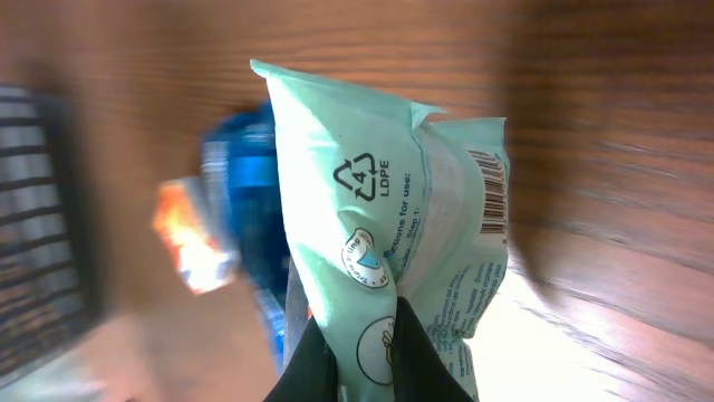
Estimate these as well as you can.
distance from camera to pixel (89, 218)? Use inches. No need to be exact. 18 in or so.
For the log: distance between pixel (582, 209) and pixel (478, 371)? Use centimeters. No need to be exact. ~9 cm
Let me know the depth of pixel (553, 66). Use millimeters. Looks like 125 mm.
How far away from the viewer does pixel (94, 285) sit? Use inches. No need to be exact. The camera is 19 in from pixel (94, 285).
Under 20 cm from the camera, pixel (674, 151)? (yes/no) Yes
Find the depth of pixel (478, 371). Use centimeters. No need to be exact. Around 17 cm.
